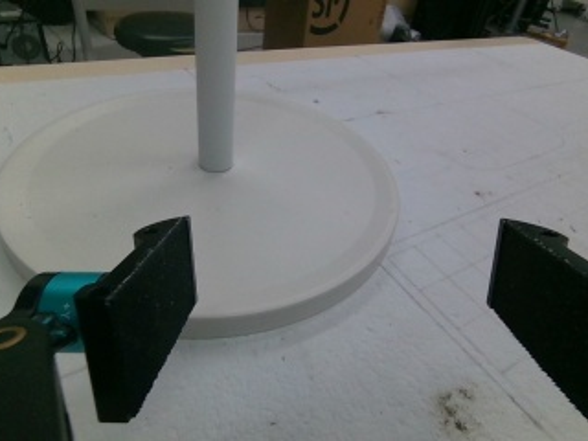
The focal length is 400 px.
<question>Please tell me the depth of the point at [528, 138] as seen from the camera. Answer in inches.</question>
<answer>13.3 in</answer>
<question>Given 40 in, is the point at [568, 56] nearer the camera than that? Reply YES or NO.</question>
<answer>YES</answer>
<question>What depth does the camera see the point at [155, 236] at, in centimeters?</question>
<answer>8.9 cm</answer>
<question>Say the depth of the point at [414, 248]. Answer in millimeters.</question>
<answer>209 mm</answer>
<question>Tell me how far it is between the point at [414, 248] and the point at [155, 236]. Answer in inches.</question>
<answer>6.0 in</answer>
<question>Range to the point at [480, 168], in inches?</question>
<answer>11.3 in</answer>
